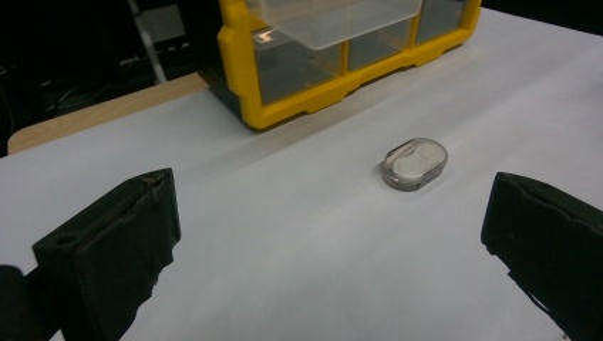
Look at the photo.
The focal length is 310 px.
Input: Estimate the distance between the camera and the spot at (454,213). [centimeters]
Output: 25.5 cm.
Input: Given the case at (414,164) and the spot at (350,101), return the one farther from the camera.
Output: The spot at (350,101).
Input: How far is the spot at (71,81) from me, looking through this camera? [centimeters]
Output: 154.3 cm.
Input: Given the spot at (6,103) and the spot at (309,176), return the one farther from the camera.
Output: The spot at (6,103).
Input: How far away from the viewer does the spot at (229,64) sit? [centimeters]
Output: 27.7 cm.
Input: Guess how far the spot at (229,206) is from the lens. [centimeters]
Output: 27.0 cm.
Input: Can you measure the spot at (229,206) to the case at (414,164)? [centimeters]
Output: 16.8 cm.
